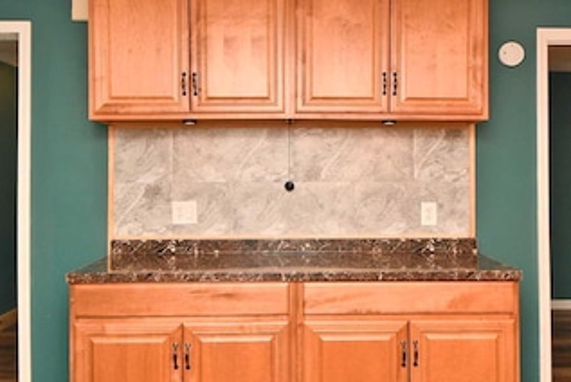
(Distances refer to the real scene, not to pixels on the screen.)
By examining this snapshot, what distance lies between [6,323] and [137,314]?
3.22m

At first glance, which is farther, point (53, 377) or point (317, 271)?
point (53, 377)

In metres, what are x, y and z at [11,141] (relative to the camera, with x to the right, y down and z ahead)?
(-2.36, -0.43, 5.68)

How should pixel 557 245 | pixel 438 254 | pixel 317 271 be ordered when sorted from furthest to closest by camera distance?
pixel 557 245, pixel 438 254, pixel 317 271

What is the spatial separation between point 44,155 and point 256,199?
3.78 ft

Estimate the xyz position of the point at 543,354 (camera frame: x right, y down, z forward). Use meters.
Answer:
(1.38, 0.87, 3.53)

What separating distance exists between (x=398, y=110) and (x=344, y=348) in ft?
3.69

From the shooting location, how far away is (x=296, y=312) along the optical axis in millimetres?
2843

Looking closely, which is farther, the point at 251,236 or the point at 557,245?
the point at 557,245

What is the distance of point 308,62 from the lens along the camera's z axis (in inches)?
121

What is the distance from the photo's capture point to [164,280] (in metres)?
2.83

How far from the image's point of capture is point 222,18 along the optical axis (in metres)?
3.08

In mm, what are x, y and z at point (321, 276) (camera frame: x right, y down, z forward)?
(156, 365, 2835)

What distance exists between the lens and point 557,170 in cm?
636

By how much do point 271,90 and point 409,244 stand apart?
111cm

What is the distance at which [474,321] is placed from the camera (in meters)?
2.84

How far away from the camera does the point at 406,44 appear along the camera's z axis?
3083 mm

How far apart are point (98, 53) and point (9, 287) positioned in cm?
330

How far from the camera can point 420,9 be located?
309 centimetres

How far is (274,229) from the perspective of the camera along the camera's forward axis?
137 inches

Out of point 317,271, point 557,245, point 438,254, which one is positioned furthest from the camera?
point 557,245

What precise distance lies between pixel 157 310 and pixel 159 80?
106 centimetres

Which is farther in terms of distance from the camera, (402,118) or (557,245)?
(557,245)
